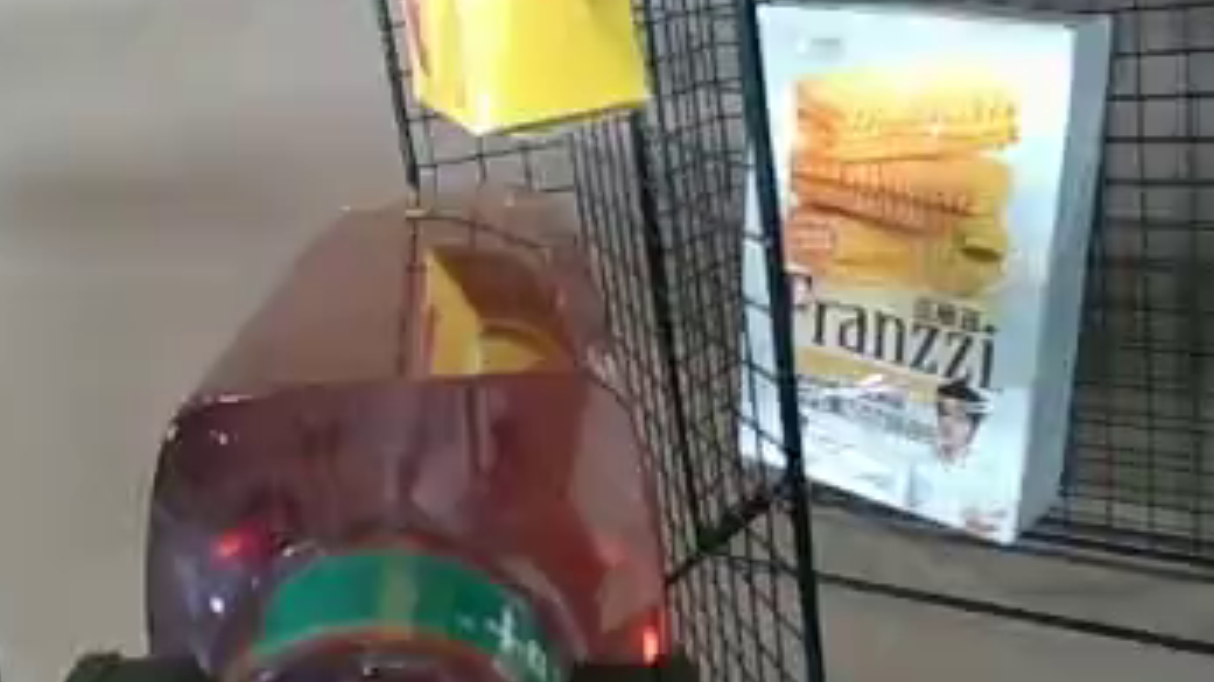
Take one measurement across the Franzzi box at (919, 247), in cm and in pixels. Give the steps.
Actual size ≈ 15.8 cm
Opposite edges: (902, 509), (936, 10)
Size in pixels = √((936 − 902)² + (509 − 10)²) = 500 px
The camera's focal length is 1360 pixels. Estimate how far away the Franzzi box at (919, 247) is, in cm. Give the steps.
Depth = focal length × actual size ÷ size in pixels = 1360 × 15.8 ÷ 500 = 43.0 cm
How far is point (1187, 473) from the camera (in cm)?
42.4
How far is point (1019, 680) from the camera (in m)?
0.482
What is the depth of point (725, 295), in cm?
49.8
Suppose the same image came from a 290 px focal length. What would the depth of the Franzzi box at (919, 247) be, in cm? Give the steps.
Depth = focal length × actual size ÷ size in pixels = 290 × 15.8 ÷ 500 = 9.2 cm
